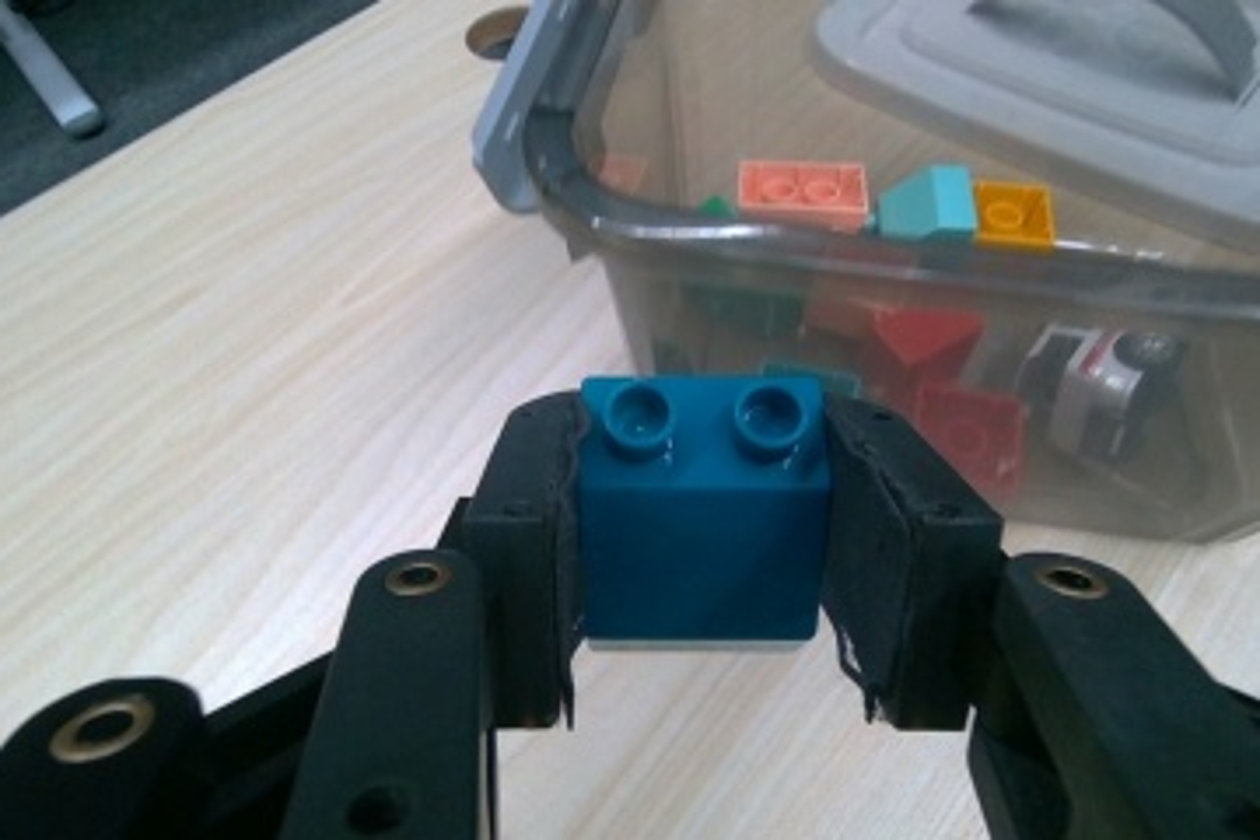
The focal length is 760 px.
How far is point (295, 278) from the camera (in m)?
0.319
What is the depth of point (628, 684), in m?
0.226
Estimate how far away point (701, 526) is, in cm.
9.4
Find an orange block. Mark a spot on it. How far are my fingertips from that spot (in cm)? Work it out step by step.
Where the fingertips would meet: at (701, 470), depth: about 11.4 cm
Orange block: at (813, 194), depth: about 28.9 cm
Forward = object depth - fingertip depth = 28.9 - 11.4 = 17.5 cm
Right of the fingertips: about 5.8 cm
Down from the fingertips: about -9.4 cm
Straight-line distance = sqrt(forward^2 + right^2 + down^2) = sqrt(17.5^2 + 5.8^2 + (-9.4)^2) = 20.7 cm
